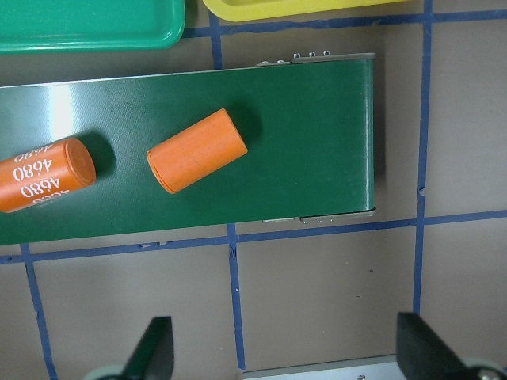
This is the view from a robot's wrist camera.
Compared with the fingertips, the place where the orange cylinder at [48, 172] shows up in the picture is higher.
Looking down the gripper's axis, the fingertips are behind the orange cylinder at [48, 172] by 17.2 centimetres.
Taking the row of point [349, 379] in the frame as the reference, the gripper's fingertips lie above it.
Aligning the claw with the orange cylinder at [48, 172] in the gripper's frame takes 19.5 centimetres to the left and 5.5 centimetres up.
